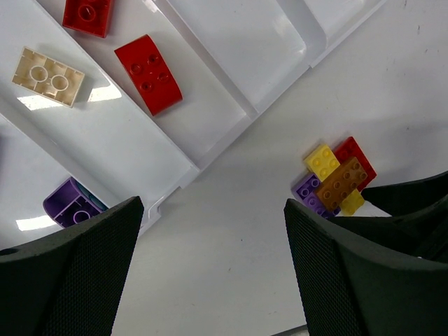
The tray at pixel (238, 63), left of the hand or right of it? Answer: Right
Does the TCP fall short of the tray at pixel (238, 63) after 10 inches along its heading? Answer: No
